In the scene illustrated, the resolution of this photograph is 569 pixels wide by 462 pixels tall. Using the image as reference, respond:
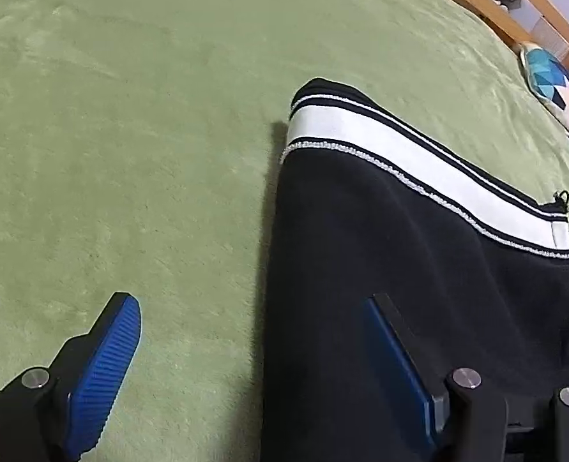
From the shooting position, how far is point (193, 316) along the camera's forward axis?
0.576 ft

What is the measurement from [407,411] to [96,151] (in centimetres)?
19.3

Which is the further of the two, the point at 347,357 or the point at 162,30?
the point at 162,30

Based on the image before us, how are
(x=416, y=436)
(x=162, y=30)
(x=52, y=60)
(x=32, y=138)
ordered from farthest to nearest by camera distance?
(x=162, y=30) > (x=52, y=60) > (x=32, y=138) > (x=416, y=436)

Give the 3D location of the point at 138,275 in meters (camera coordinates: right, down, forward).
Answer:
(-0.067, 0.021, 0.172)

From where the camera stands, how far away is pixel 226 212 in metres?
0.22

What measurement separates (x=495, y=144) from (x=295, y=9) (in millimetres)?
341

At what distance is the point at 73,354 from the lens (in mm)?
79

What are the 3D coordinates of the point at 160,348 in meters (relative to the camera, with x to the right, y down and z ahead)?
(-0.053, 0.052, 0.160)

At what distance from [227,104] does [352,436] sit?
0.22 metres

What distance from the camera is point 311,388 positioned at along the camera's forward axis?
151mm

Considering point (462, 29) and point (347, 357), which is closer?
point (347, 357)

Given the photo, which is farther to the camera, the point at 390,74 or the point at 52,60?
the point at 390,74

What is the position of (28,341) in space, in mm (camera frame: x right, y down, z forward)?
(-102, 47, 131)

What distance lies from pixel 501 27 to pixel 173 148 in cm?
133.7

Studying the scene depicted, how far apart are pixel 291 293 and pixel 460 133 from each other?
0.38 metres

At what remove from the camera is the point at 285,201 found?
210mm

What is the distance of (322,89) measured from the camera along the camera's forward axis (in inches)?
9.95

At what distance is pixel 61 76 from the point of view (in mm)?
207

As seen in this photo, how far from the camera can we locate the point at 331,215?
19.8 centimetres

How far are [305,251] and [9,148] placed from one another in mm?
163

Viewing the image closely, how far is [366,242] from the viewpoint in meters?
0.20

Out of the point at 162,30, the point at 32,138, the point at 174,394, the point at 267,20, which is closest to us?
the point at 174,394
